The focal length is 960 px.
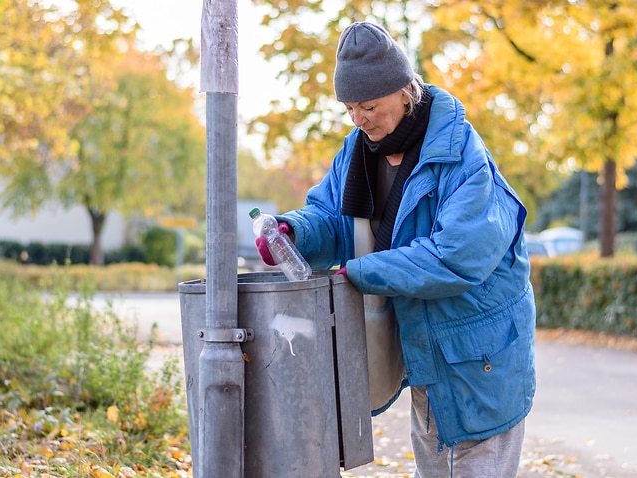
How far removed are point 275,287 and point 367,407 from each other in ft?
1.77

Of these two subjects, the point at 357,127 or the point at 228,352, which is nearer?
the point at 228,352

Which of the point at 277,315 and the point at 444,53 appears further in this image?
the point at 444,53

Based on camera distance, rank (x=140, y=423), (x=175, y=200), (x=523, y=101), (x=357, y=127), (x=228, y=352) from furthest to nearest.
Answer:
(x=175, y=200) > (x=523, y=101) > (x=140, y=423) > (x=357, y=127) > (x=228, y=352)

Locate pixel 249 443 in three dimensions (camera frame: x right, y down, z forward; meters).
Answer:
(-0.20, 0.59, 2.79)

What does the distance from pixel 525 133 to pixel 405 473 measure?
37.2ft

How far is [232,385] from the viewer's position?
2.69 metres

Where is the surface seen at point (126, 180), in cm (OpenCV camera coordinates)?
(-669, -204, 3336)

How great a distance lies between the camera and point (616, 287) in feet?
43.7

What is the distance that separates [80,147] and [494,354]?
30.6 m

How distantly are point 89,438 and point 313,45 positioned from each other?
8106 mm

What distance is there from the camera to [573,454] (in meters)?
6.10

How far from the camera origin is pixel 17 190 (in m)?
34.0

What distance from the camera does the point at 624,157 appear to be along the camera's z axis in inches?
589

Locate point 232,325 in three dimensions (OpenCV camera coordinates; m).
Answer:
(-0.24, 0.24, 2.71)

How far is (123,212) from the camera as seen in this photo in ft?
114

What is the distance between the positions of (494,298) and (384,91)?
0.74 meters

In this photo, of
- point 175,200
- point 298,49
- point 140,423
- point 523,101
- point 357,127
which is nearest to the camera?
point 357,127

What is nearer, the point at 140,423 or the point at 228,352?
the point at 228,352

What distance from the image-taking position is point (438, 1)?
493 inches

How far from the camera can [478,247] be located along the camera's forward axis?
9.37 ft

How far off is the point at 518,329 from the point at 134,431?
2.98m

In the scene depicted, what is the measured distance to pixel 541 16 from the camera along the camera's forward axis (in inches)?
484
